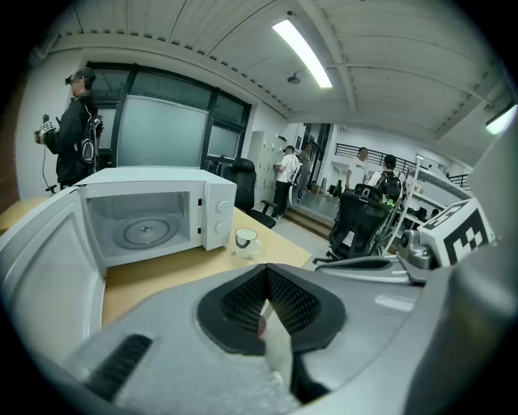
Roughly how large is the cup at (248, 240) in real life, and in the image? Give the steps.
Actual size ≈ 9.7 cm
Edge pixels: (248, 228), (248, 257)
Apparent size = 257 − 228 = 29 px
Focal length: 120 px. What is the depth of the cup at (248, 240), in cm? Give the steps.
Distance from the camera = focal length × actual size / apparent size = 120 × 9.7 / 29 = 40.1 cm
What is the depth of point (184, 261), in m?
0.315
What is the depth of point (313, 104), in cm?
199.9
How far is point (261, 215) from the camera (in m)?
1.515
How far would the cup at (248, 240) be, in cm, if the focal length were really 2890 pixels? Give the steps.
Distance from the camera = focal length × actual size / apparent size = 2890 × 9.7 / 29 = 966.7 cm
